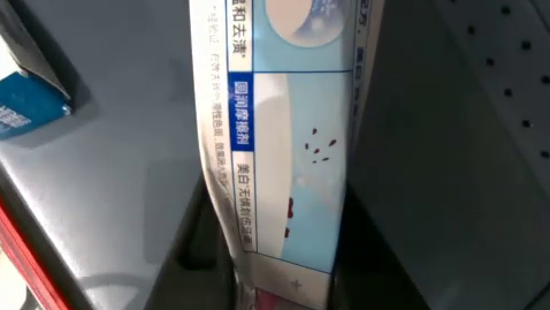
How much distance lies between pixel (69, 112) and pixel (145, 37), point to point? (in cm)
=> About 5.8 centimetres.
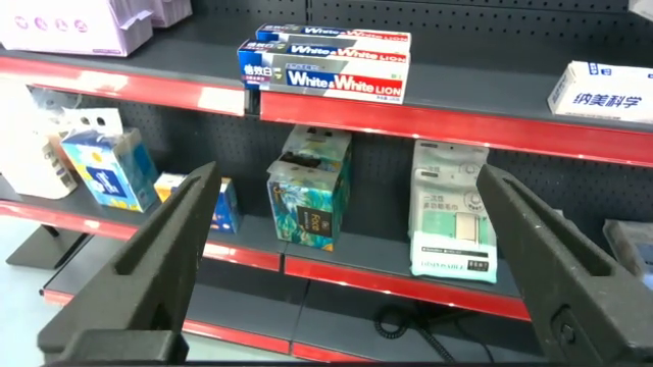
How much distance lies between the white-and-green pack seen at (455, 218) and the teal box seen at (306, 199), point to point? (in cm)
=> About 32.0 centimetres.
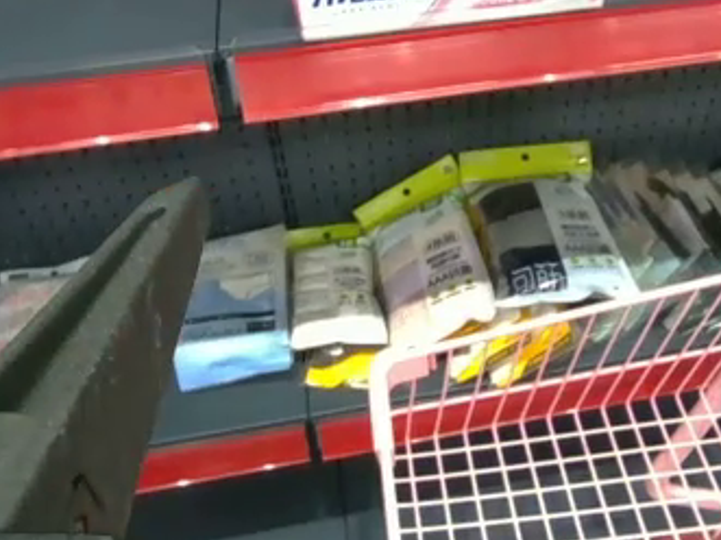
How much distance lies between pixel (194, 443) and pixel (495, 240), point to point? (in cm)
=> About 36.7 centimetres.
